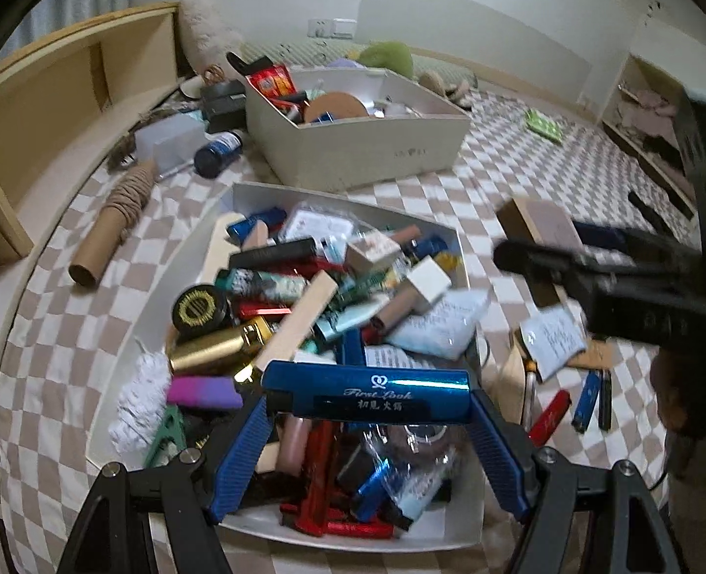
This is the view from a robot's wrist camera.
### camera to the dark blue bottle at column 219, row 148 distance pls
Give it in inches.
14.4 inches

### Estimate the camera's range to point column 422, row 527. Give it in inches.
6.3 inches

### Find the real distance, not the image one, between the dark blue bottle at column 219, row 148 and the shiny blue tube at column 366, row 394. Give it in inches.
15.8 inches

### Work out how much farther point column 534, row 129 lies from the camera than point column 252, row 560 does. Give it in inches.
23.5 inches

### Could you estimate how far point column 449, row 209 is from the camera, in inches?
16.2 inches

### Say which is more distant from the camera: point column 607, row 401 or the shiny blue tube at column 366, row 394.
Point column 607, row 401

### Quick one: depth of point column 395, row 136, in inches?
14.6 inches

